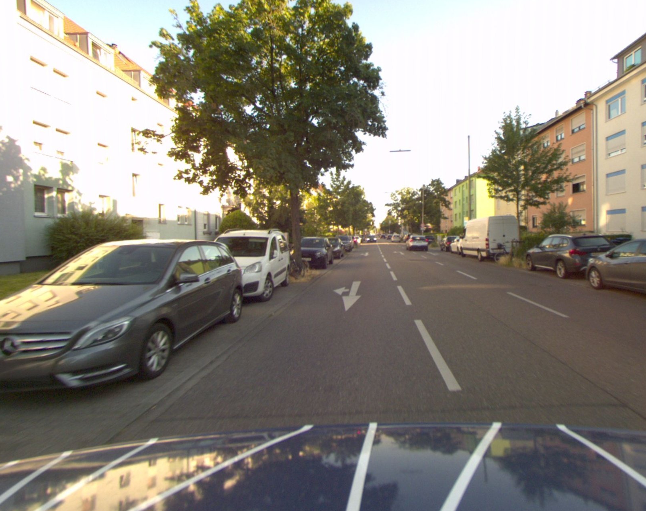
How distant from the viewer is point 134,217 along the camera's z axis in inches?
940

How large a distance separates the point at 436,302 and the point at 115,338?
631 cm

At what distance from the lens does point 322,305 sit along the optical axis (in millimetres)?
9178

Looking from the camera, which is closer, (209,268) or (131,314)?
(131,314)

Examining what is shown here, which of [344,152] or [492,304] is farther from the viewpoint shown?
[344,152]

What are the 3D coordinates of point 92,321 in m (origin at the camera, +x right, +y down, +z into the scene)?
(-2.28, 0.66, 4.12)

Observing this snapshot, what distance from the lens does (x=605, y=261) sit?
891cm

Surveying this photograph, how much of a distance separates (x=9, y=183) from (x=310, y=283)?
1238cm

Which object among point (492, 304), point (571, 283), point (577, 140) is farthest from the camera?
point (577, 140)

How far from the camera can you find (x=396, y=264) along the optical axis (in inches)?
738

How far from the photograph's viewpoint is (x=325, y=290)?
11.7m

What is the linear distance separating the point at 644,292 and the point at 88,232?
1975 cm

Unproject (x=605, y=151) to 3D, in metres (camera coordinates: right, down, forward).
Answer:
(22.15, -8.13, 25.46)

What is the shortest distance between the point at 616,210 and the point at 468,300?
2523 centimetres

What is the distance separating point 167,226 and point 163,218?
0.67m

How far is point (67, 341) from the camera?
3.82 meters

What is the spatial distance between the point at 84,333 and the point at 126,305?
0.55 meters

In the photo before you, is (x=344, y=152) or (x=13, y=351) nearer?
(x=13, y=351)

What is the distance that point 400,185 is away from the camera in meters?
67.8

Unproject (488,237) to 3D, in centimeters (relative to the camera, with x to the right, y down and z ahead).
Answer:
(921, -100, 1902)

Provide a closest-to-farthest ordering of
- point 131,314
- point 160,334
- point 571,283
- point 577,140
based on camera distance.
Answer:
point 131,314 < point 160,334 < point 571,283 < point 577,140

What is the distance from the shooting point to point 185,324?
5.25 m

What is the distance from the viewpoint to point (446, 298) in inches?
339
